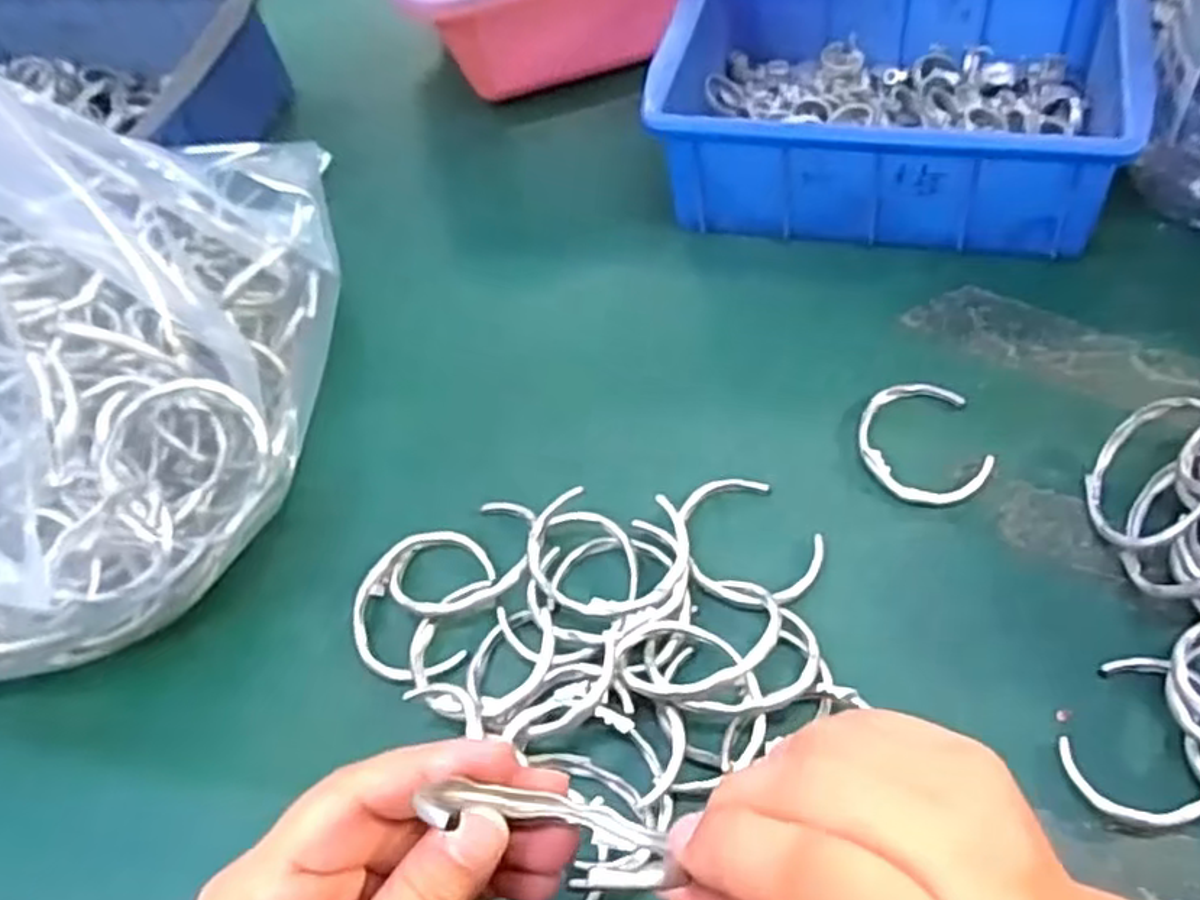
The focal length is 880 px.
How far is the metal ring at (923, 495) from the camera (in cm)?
40.4
